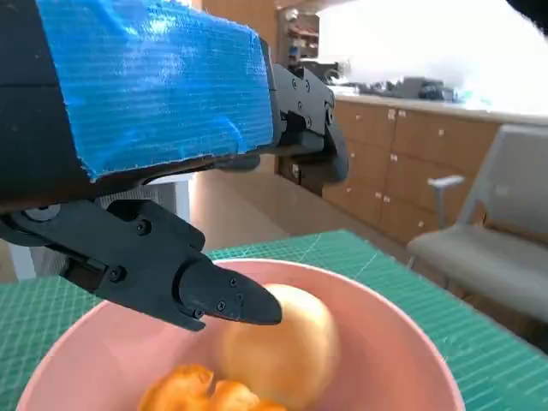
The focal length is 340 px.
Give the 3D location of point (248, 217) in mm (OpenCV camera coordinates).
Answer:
(-159, 68, 2212)

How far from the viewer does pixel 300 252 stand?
0.469 m

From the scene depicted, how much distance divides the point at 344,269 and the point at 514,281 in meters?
0.791

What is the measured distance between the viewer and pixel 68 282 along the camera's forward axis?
37.6 centimetres

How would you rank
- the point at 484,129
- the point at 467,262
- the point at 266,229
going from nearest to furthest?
1. the point at 467,262
2. the point at 484,129
3. the point at 266,229

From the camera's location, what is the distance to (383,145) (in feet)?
6.525

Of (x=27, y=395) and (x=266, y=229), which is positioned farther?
(x=266, y=229)

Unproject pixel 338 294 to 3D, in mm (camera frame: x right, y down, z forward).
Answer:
(46, 60, 234)

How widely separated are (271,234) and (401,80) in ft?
4.072

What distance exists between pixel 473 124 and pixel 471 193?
0.364m

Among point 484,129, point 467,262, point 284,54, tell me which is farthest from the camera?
point 284,54

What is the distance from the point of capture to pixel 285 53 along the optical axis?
3.003 meters

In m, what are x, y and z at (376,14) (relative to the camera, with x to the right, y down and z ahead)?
(0.694, -1.299, 2.235)

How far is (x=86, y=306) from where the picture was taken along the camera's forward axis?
33.9cm

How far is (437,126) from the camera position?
1666 mm

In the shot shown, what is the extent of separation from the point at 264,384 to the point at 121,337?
91mm

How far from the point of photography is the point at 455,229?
1.276 meters

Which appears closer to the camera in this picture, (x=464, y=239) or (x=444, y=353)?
(x=444, y=353)

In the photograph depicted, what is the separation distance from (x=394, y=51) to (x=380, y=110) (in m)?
0.482

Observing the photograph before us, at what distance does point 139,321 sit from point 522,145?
1442 millimetres

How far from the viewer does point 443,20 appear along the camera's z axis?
1.859 meters

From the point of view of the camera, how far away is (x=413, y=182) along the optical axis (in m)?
1.815
